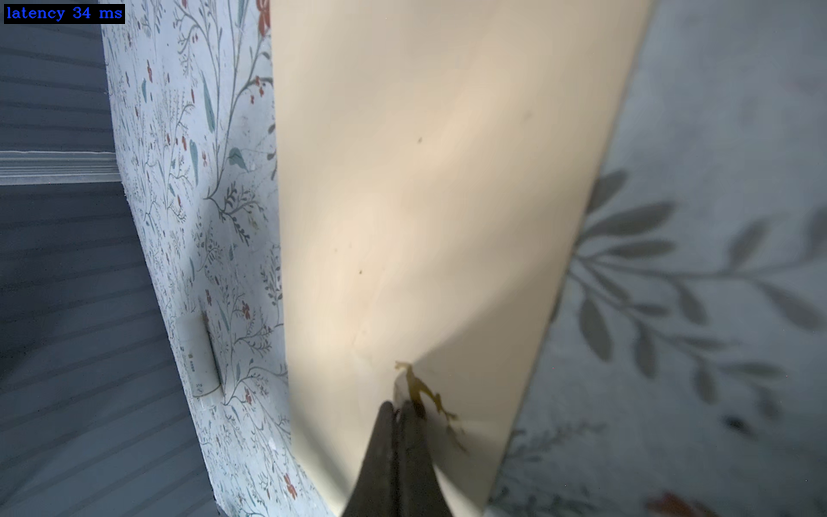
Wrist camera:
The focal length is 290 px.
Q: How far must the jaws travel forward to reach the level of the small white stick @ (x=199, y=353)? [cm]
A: 16.1 cm
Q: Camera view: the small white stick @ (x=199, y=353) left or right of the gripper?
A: Left
